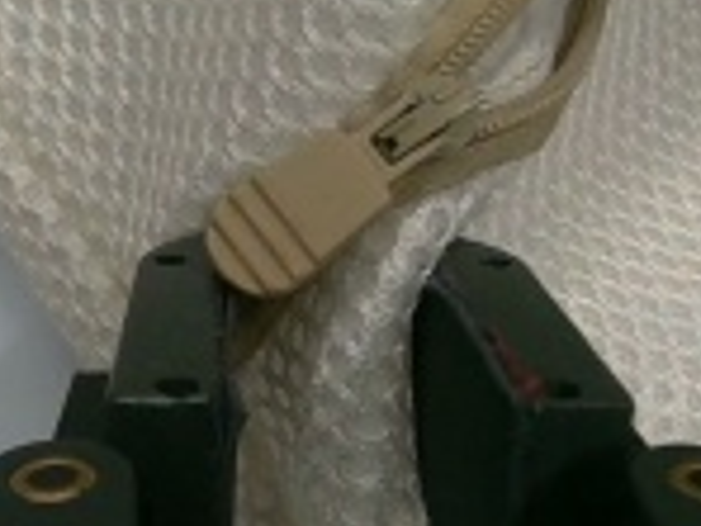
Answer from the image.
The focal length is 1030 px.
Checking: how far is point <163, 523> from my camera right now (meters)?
0.073 meters
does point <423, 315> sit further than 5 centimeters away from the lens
yes
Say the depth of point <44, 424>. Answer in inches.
5.4 inches
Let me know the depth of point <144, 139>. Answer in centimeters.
10.3 centimeters
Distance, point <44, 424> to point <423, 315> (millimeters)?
67 millimeters
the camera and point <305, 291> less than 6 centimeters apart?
no
